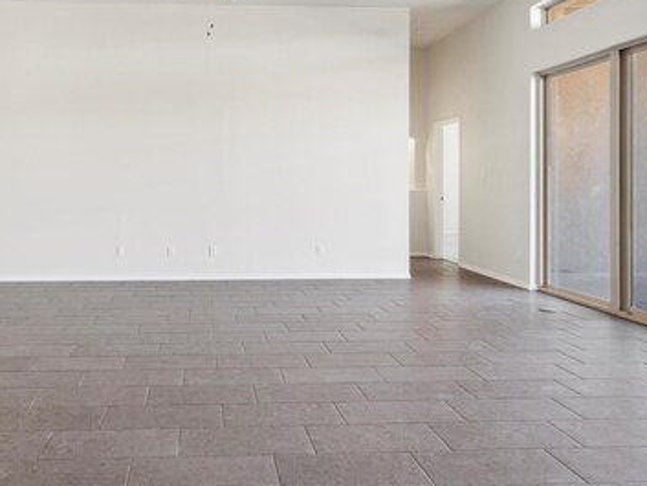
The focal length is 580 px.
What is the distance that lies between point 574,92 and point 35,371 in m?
5.84

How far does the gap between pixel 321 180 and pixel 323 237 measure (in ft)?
2.38

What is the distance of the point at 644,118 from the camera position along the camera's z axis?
5.54 m

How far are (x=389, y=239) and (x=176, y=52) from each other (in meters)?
3.62

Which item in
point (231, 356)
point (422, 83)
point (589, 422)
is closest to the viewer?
point (589, 422)

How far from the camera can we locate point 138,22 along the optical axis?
22.1ft

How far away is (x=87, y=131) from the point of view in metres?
6.73

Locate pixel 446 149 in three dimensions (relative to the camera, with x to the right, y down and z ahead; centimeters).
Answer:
(193, -154, 967)

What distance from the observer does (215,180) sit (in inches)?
281

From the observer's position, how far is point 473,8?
7698mm

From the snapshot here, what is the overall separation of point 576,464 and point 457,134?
738 cm

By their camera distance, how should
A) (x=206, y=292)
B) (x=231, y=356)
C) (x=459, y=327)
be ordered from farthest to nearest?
1. (x=206, y=292)
2. (x=459, y=327)
3. (x=231, y=356)

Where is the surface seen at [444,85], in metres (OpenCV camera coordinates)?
(1.86, -2.51, 9.34)

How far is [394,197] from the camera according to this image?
7682 millimetres

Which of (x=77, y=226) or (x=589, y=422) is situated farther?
(x=77, y=226)

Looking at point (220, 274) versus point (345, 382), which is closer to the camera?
point (345, 382)

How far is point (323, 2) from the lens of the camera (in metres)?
7.06

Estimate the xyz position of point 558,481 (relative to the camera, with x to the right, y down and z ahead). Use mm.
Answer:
(925, 954, 2640)

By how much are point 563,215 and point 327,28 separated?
3.53 meters

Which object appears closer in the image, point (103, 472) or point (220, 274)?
point (103, 472)

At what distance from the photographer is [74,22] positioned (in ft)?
21.6

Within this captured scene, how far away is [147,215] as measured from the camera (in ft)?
23.0

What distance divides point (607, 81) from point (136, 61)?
202 inches
